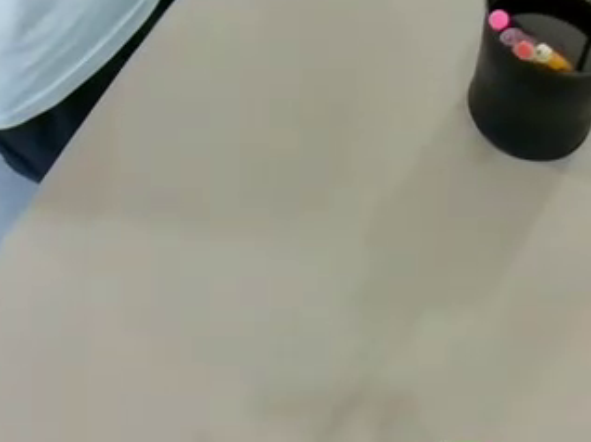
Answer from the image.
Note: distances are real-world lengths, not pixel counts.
- The point at (x=216, y=15) from the point at (x=491, y=17), distance?
- 8.9 inches
- The point at (x=432, y=112) from the point at (x=49, y=249), distance?
- 10.4 inches
- The point at (x=162, y=97) from the point at (x=420, y=25), distance?
- 7.2 inches
- Give the depth of the point at (x=432, y=112) relative to the camera.
- 16.7 inches
- Quick one: depth of the point at (x=216, y=15)?
- 18.6 inches
- What depth would a depth sensor at the camera report for the point at (x=491, y=17)?
- 12.3 inches
- For this image, determine the depth of the point at (x=420, y=25).
- 17.7 inches
